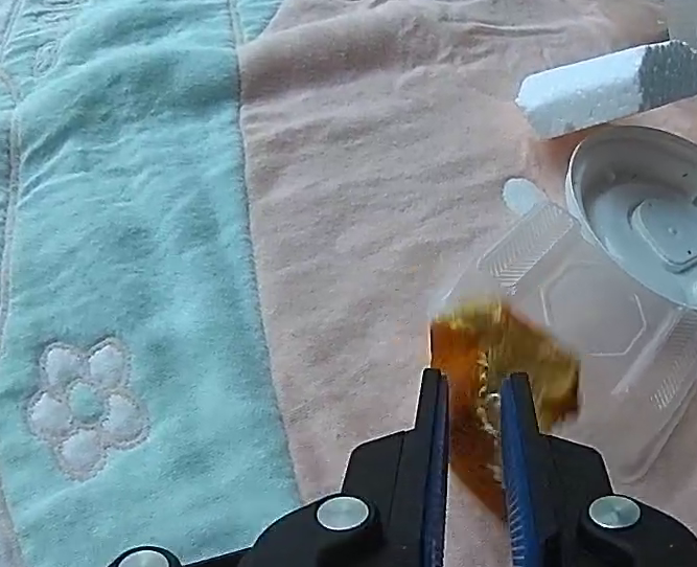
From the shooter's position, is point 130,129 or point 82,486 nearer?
point 82,486

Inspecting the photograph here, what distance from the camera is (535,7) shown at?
12.34 inches

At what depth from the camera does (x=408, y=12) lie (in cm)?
28.6

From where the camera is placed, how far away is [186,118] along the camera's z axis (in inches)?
9.16

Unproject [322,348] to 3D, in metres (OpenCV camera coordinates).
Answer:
(-0.008, 0.019, 0.190)

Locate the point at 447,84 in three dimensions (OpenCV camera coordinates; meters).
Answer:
(0.041, -0.085, 0.265)

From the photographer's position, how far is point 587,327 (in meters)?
0.179

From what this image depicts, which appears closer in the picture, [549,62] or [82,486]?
[82,486]

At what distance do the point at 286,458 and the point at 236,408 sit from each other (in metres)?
0.020

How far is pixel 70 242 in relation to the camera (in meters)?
0.198

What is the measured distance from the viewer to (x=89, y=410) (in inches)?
6.73

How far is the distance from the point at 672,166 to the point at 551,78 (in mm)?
68

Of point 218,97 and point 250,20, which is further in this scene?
point 250,20

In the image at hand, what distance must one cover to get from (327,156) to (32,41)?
0.489 feet

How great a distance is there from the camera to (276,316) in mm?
194

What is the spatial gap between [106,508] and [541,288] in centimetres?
13.8

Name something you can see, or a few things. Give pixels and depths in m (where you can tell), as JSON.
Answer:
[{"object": "blanket", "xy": [49, 144], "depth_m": 0.217}, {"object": "white round lid", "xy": [677, 224], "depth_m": 0.229}, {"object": "orange peel", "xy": [505, 355], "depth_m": 0.131}, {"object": "white foam block", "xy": [614, 88], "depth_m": 0.203}, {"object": "clear plastic clamshell", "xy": [595, 335]}]

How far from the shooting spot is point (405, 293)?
205 millimetres
